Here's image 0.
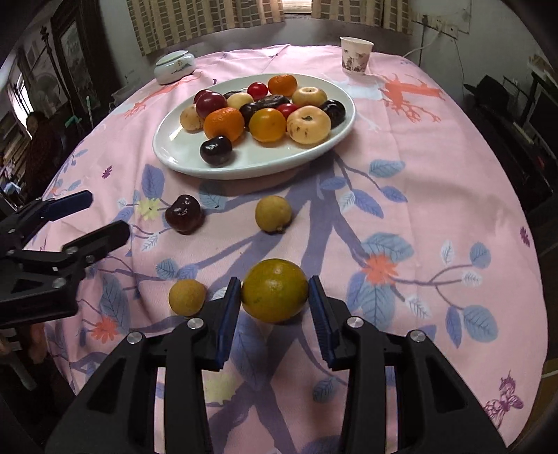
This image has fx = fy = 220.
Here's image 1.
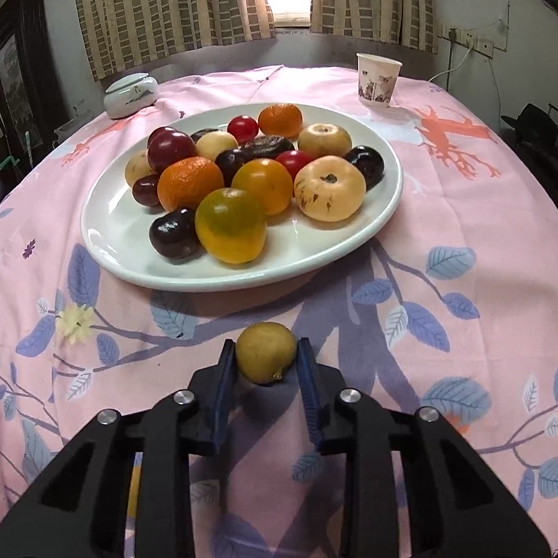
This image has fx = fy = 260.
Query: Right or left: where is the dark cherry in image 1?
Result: right
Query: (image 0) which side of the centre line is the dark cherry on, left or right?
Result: left
